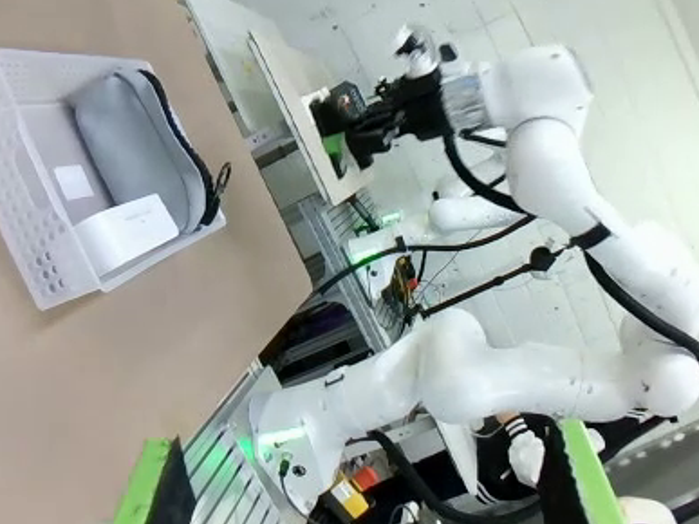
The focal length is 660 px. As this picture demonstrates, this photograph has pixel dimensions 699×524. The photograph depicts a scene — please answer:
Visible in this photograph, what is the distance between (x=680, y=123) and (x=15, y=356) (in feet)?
11.03

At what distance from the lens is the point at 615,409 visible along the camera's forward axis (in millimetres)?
848

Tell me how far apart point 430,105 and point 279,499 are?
24.94 inches

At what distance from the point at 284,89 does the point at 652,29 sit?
2174mm

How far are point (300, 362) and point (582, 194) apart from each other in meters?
1.64

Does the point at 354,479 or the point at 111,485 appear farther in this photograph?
the point at 354,479

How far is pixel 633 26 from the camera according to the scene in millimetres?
3004

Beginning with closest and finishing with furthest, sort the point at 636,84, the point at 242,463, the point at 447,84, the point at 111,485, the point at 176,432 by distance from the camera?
the point at 111,485 < the point at 176,432 < the point at 447,84 < the point at 242,463 < the point at 636,84

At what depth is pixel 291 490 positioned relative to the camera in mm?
988

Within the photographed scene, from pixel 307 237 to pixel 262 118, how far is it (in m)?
0.41

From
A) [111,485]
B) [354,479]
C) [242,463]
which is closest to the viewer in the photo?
[111,485]

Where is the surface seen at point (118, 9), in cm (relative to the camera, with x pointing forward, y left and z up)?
(84.5, 32.7, 35.9)

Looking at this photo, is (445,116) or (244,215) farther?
(244,215)

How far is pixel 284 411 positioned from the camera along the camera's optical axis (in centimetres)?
100.5

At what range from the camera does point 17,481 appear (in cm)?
40.0

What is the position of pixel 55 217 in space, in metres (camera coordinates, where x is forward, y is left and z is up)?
(0.464, 0.224, 0.033)

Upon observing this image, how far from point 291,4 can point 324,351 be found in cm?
199.7

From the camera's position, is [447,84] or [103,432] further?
[447,84]

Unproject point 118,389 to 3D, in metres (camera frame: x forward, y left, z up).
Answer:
(0.552, 0.205, -0.115)

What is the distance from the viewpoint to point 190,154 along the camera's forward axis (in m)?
0.66

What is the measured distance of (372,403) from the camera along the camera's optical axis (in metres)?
0.98

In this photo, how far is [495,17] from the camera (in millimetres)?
3146

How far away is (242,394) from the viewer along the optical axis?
1.03 meters
